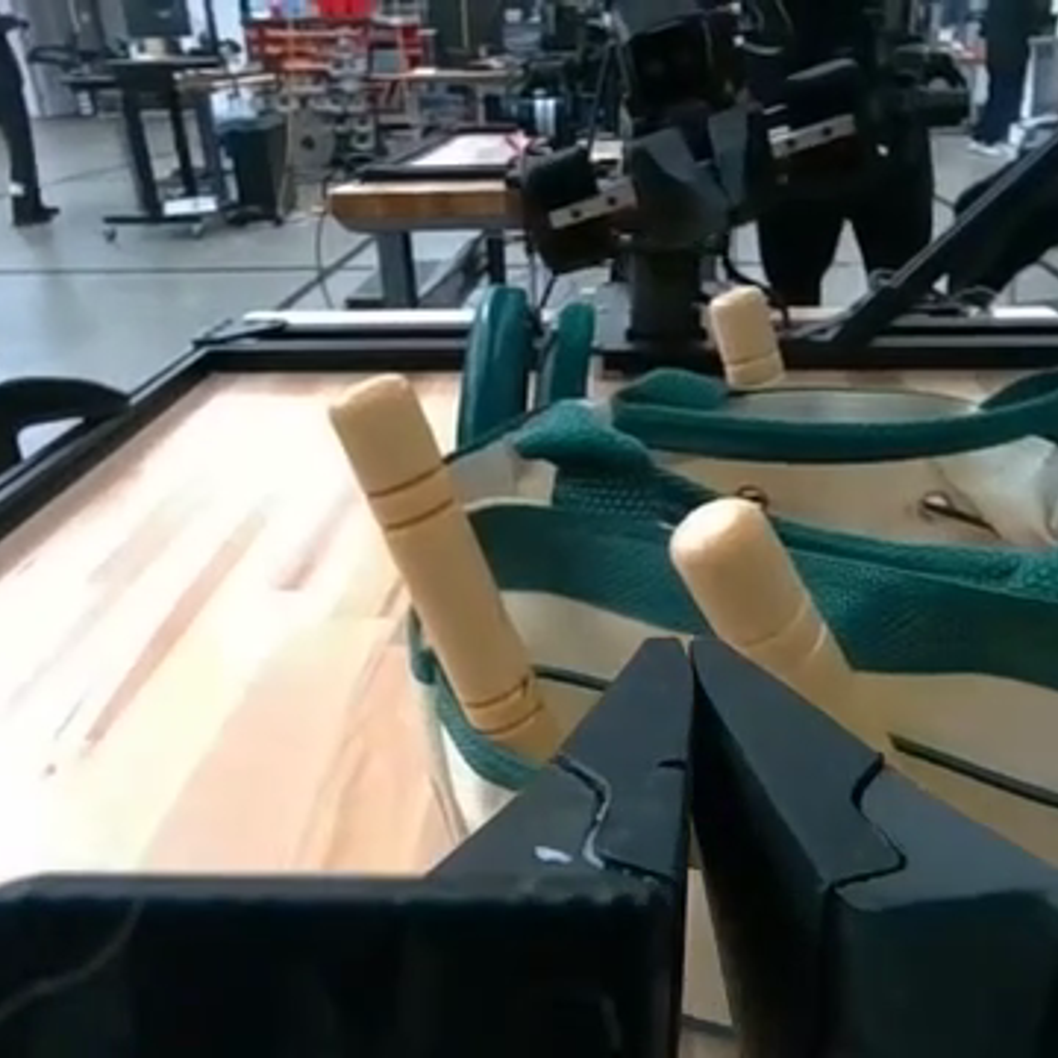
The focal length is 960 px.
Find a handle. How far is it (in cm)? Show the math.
Pixel: (380, 424)
Opposite edges: (362, 382), (526, 756)
Span in pixels = √((526 − 362)² + (756 − 382)²) = 408 px
Actual span ≈ 7.7 cm
Depth = focal length × actual span ÷ span in pixels = 960 × 7.7 ÷ 408 = 18.1 cm
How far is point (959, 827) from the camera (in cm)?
6.5
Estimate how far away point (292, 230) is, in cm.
504.5
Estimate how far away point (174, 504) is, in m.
0.547
